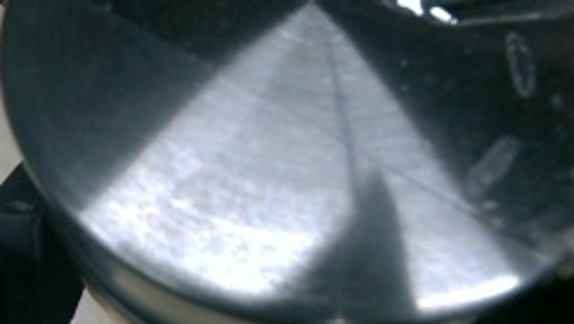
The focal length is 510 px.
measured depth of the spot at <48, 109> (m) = 0.062
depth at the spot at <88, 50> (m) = 0.066
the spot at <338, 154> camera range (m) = 0.066
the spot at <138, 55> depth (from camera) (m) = 0.066
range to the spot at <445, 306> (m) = 0.062
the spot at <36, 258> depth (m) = 0.072
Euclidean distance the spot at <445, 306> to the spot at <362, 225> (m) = 0.012
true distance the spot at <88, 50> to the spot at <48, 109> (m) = 0.010
